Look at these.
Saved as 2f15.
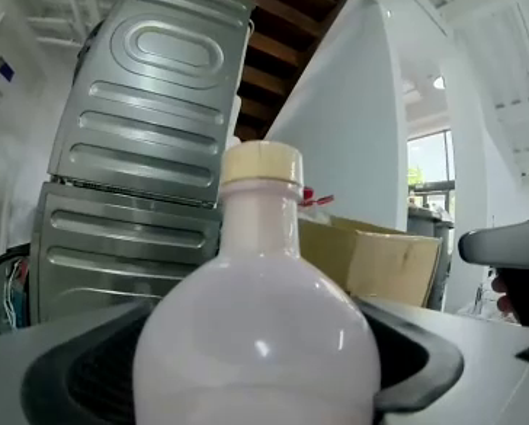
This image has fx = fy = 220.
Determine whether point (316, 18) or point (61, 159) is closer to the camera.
Point (61, 159)

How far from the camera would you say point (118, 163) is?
0.49 m

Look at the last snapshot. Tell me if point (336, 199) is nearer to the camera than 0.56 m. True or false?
False

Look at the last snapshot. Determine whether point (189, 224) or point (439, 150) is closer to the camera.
Point (189, 224)

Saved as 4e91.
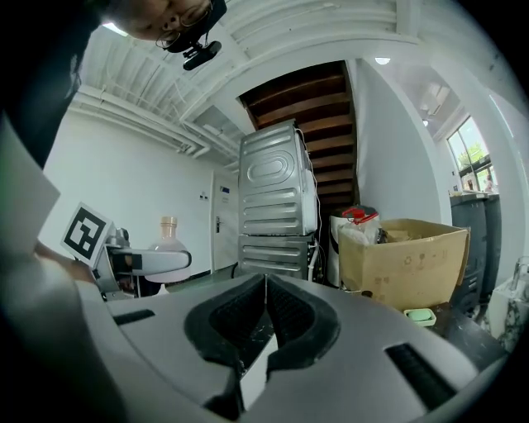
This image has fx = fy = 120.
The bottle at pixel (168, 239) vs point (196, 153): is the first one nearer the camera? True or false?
True

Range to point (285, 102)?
1.22 m

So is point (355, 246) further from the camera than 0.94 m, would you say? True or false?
False

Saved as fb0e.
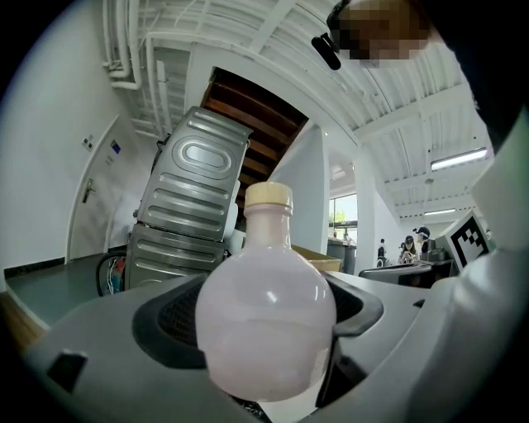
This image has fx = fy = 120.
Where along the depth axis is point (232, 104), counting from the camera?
1.21 m

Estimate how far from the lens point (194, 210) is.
0.60 m

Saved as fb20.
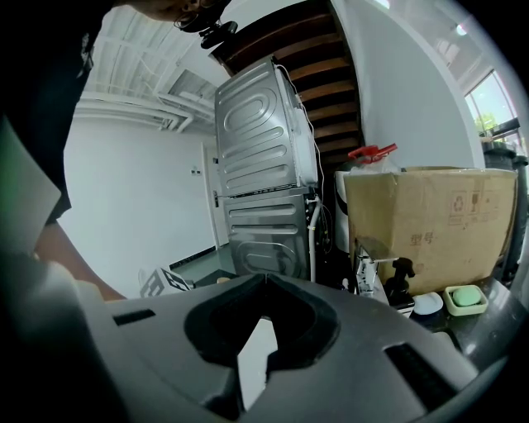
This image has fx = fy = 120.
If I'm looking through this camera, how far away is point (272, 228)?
0.61 m

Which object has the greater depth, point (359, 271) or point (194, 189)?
Point (194, 189)

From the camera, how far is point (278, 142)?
0.52 m

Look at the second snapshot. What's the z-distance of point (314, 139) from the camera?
1.51 m

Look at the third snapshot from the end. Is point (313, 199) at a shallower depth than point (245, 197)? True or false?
True

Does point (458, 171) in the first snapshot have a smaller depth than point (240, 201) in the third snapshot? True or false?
True

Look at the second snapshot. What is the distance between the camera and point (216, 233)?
2.40 m

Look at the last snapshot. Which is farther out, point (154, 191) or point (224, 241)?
Point (224, 241)

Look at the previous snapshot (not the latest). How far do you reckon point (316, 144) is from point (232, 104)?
1.13 m

